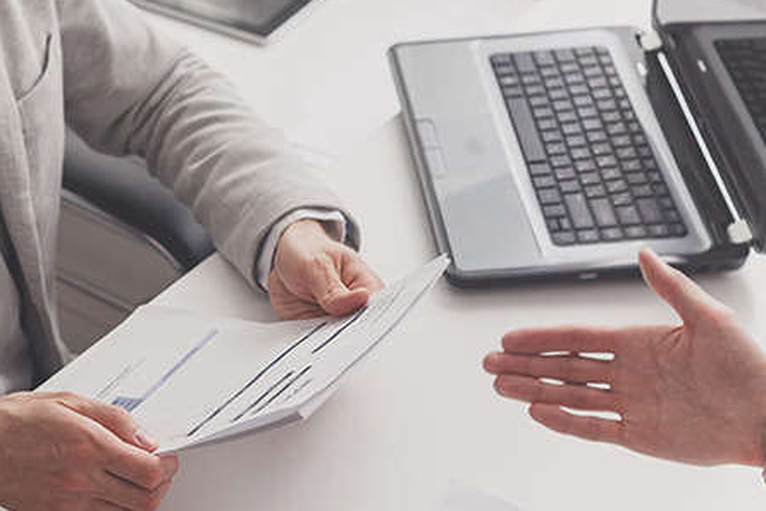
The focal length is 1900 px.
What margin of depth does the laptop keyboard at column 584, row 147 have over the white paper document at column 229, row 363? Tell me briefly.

0.22 m more distance.

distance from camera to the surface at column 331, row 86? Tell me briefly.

It's about 1.94 m away.

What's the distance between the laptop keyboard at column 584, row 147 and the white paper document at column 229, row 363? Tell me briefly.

It's about 0.42 m.

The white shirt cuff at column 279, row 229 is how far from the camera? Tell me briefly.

The white shirt cuff at column 279, row 229 sits about 1.51 m away.

